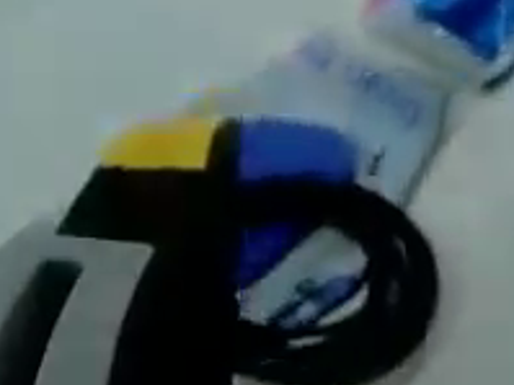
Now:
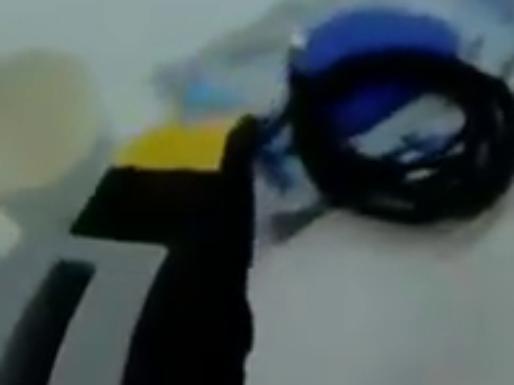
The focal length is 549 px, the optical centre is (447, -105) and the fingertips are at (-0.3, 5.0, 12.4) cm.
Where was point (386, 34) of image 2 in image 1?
[274, 156]
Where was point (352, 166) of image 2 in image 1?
[243, 332]
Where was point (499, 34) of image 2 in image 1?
[402, 143]
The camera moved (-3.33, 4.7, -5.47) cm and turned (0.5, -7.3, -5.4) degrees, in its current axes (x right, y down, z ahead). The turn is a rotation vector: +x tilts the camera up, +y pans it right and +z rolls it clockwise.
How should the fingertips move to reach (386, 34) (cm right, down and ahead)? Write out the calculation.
In image 1: (274, 156)
Lens distortion: too large to triangulate
Depth ≈ 31.1 cm
Right of the camera ≈ -3.6 cm
Down from the camera ≈ 8.1 cm
Offset = (right, down, depth) − fingertips = (-3.6, 8.1, 31.1) − (-0.3, 5.0, 12.4) = (-3.3, 3.1, 18.7) cm
Between the fingers? no
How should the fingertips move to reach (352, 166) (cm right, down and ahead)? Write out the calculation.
In image 1: (243, 332)
Lens distortion: too large to triangulate
Depth ≈ 21.5 cm
Right of the camera ≈ -4.1 cm
Down from the camera ≈ 11.8 cm
Offset = (right, down, depth) − fingertips = (-4.1, 11.8, 21.5) − (-0.3, 5.0, 12.4) = (-3.8, 6.8, 9.1) cm
Between the fingers? no
